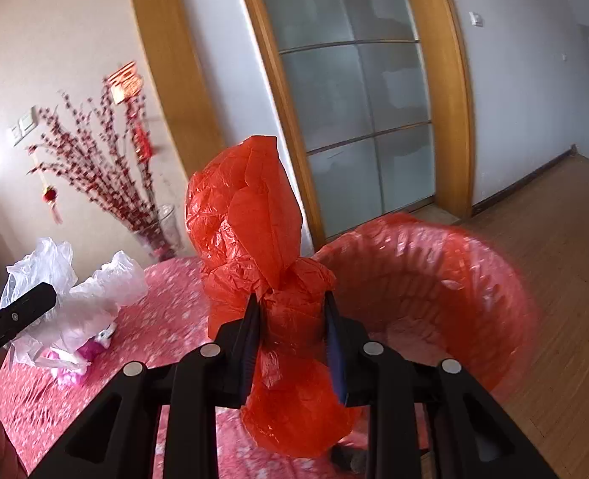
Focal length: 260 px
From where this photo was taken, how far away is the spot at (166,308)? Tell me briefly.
Depth: 32.6 centimetres.
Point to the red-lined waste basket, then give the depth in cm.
(433,281), 34.3 centimetres
